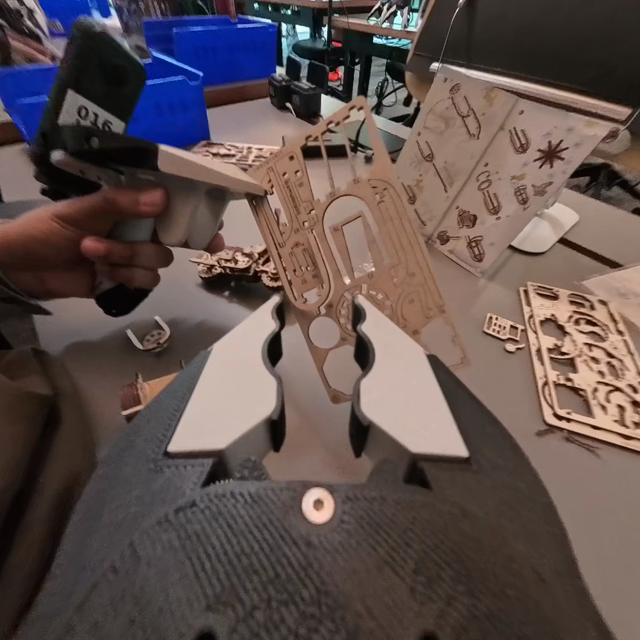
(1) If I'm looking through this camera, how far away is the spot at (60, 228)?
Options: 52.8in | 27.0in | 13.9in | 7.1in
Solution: 7.1in
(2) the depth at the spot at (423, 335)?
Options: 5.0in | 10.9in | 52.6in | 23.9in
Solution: 10.9in
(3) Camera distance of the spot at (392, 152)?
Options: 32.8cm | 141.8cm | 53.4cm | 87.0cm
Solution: 53.4cm
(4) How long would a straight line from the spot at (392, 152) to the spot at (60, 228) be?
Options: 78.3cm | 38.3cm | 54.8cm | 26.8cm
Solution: 54.8cm
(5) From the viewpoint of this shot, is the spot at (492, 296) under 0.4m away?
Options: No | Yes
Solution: Yes
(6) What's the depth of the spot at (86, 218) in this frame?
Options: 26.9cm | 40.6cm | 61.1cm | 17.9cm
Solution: 17.9cm
